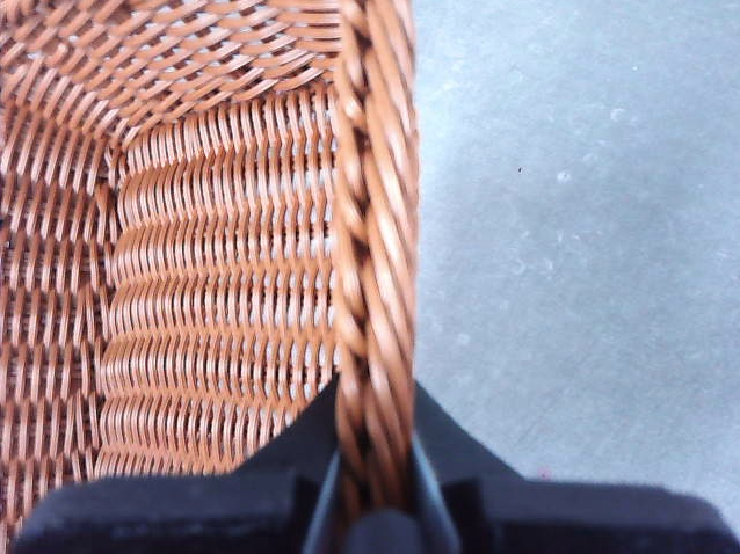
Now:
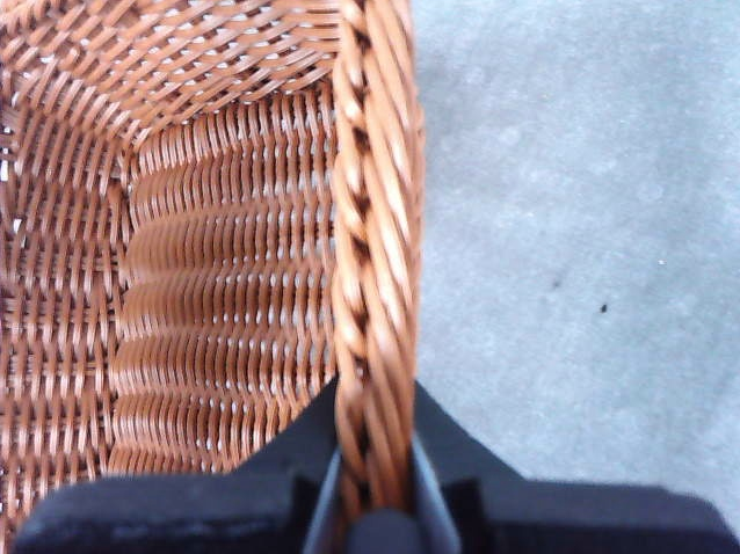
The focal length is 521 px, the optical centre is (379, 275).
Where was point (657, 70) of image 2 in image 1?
hidden
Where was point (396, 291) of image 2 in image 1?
moved
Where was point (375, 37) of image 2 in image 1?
moved
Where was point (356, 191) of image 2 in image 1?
moved
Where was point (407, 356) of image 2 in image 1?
moved
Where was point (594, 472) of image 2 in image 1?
hidden
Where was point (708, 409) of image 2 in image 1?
hidden
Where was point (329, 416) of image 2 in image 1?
on the gripper
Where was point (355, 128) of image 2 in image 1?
moved
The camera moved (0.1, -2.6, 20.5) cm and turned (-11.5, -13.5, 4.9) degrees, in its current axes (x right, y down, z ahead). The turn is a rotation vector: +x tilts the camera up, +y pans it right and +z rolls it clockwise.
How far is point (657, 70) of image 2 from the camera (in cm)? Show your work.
Match in image 1: hidden, so can't triangulate
Estimated depth ~ 25.2 cm
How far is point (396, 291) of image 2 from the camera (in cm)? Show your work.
Match in image 1: it moved, so can't triangulate
Estimated depth ~ 9.0 cm
